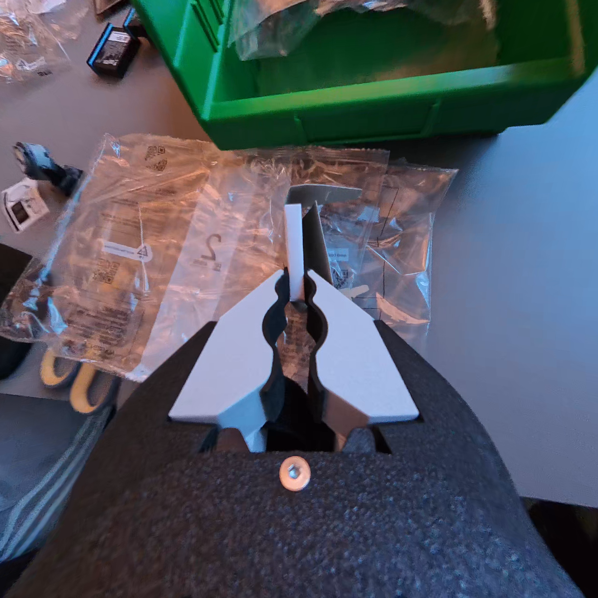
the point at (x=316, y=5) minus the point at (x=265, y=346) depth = 6.7 centimetres.
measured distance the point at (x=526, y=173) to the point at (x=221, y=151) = 20.9 centimetres.
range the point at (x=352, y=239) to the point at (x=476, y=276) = 8.0 centimetres.
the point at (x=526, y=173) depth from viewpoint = 16.2 centimetres.
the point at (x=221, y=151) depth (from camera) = 19.0 centimetres.
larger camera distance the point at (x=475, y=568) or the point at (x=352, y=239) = The point at (x=352, y=239).
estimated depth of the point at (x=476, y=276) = 15.6 centimetres.
